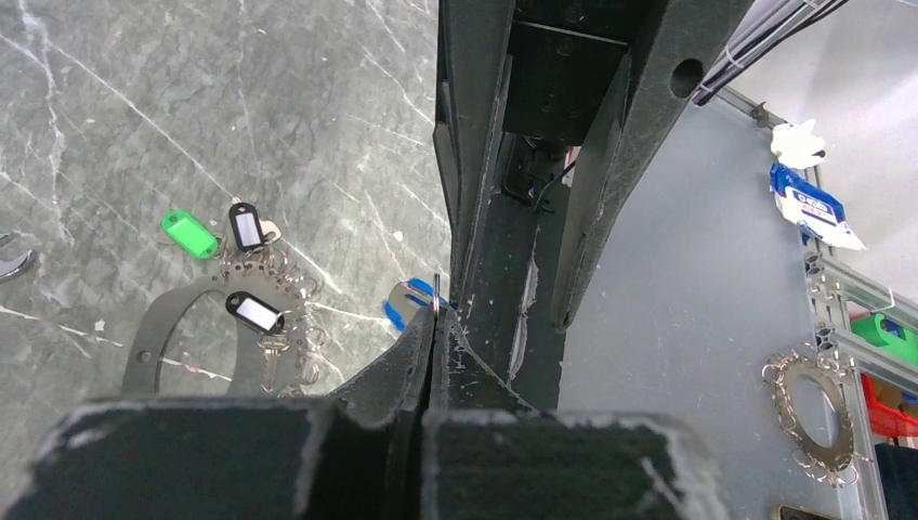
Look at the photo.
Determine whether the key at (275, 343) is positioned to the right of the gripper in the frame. No.
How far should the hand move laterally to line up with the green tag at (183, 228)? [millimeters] left: 218
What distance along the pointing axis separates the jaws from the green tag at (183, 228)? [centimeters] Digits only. 17.6
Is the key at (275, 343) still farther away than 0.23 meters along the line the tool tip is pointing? No.
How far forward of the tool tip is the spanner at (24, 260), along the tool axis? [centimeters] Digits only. 12.4
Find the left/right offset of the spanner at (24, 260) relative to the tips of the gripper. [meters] left: 0.302
